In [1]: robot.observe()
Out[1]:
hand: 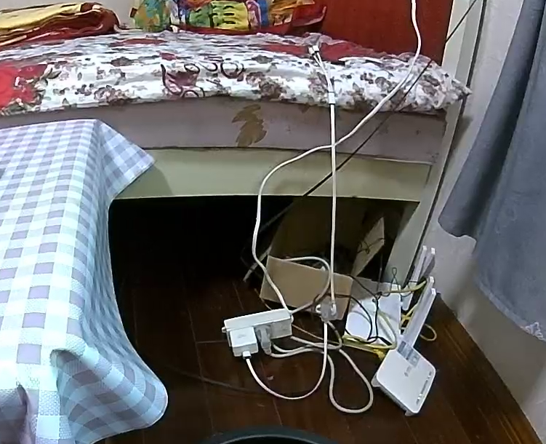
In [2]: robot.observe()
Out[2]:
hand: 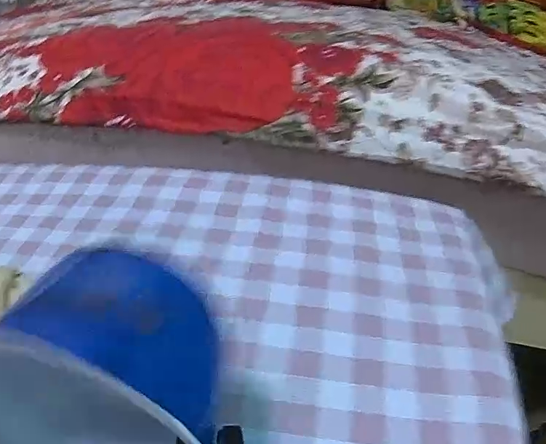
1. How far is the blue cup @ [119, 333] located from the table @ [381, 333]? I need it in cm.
I'd say 14.2 centimeters.
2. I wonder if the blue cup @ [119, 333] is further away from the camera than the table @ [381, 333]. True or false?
False
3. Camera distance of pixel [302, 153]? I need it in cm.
The camera is 35.2 centimeters from pixel [302, 153].
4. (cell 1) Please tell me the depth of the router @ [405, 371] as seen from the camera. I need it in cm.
Roughly 81.8 centimeters.
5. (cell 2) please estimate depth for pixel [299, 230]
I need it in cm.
Pixel [299, 230] sits about 27.5 centimeters away.
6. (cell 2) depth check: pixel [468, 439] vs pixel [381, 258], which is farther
Pixel [381, 258].
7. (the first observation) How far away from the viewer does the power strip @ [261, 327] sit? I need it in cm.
Depth: 85.2 centimeters.
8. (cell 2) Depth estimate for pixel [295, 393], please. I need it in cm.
Maybe 17.4 centimeters.
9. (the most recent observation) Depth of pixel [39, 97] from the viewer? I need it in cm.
I'd say 36.4 centimeters.
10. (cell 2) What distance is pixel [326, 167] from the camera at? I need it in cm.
Looks like 35.2 centimeters.
